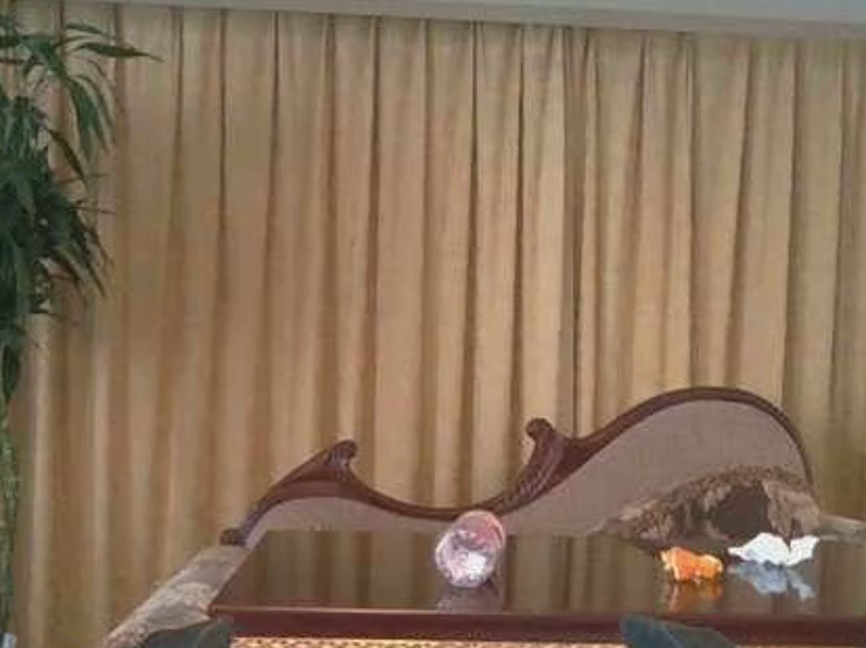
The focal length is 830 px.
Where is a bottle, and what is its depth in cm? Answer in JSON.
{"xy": [471, 546], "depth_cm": 82.7}
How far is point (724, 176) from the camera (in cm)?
294.8
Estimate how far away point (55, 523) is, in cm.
281.9
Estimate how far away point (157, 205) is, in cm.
282.5
